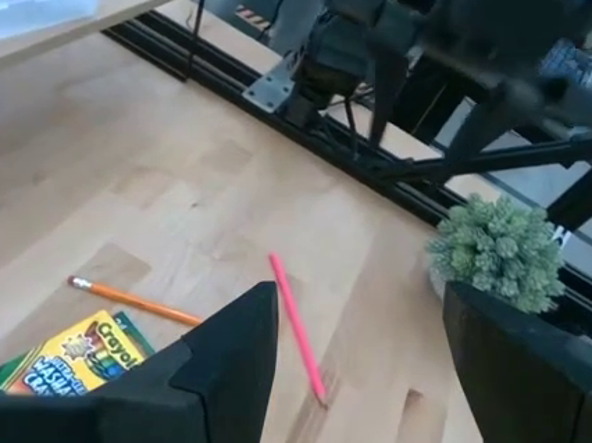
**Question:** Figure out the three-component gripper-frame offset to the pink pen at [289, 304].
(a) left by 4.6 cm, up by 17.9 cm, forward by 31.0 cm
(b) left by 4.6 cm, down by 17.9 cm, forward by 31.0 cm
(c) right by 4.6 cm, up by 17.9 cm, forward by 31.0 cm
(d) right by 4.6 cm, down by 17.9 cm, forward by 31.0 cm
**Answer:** b

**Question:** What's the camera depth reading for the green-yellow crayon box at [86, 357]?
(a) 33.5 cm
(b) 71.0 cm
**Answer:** a

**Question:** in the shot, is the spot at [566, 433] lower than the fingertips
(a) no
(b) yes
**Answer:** b

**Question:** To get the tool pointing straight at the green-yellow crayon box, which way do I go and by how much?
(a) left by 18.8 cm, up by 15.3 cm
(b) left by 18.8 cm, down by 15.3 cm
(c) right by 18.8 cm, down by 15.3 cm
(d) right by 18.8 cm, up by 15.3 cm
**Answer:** b

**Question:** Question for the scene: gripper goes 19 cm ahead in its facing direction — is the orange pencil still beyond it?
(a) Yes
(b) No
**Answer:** a

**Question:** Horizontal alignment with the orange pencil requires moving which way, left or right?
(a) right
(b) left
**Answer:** b

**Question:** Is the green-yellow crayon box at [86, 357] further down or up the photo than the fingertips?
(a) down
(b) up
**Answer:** a

